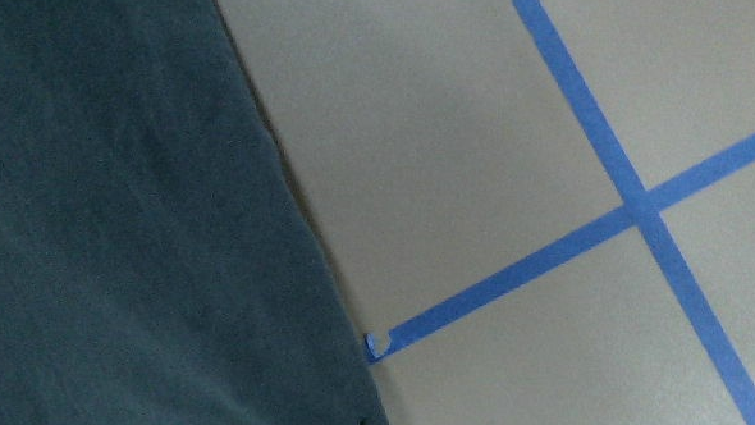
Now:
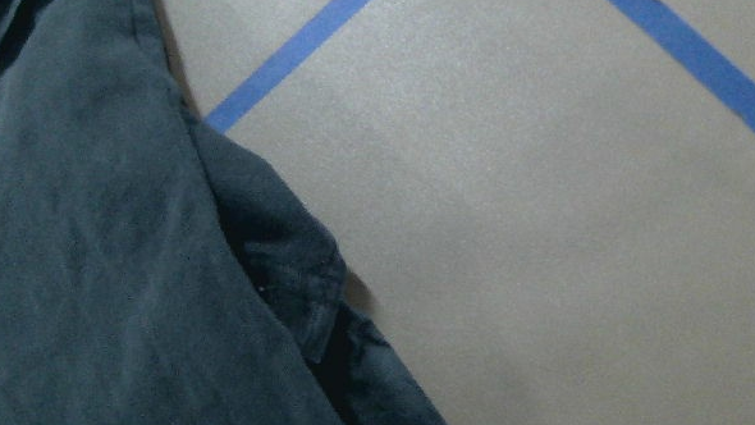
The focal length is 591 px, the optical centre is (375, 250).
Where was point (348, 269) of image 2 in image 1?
out of view
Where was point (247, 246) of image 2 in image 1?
out of view
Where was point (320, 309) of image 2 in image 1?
out of view
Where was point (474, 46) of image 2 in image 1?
out of view
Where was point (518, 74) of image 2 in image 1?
out of view
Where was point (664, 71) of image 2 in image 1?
out of view
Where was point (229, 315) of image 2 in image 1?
out of view
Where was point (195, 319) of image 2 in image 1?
out of view
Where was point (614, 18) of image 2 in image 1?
out of view
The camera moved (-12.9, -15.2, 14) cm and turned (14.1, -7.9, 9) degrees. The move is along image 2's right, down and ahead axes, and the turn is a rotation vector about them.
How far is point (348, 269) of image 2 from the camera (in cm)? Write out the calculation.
Same point in image 1: out of view, so can't triangulate
Depth ≈ 19.0 cm
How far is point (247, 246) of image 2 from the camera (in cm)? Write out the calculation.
Same point in image 1: out of view, so can't triangulate
Depth ≈ 17.9 cm
